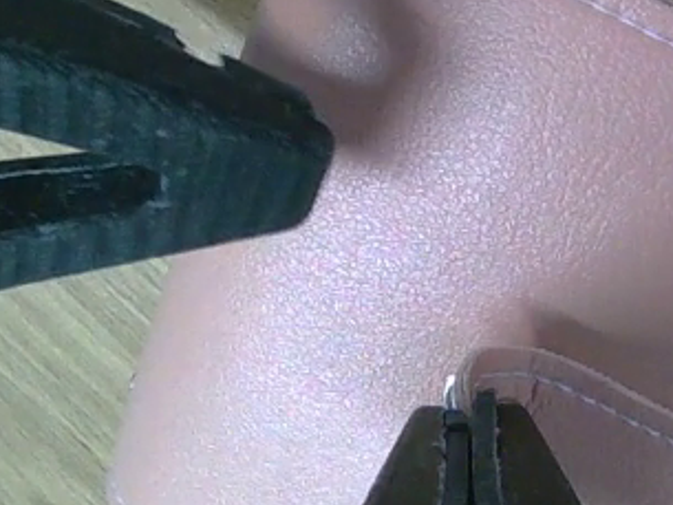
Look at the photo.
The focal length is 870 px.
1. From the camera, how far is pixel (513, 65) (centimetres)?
About 9.0 cm from the camera.
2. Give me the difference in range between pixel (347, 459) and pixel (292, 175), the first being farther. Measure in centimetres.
Just about 2.8 cm.
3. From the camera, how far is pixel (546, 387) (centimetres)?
Roughly 9.8 cm from the viewpoint.
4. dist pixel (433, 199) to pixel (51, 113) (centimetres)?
It comes to 4.3 cm.
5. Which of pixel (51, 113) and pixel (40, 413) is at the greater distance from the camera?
I'd go with pixel (40, 413).
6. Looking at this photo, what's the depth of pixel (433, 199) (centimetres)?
Looks like 10.0 cm.
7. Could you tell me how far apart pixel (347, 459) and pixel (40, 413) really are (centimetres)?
~9.3 cm
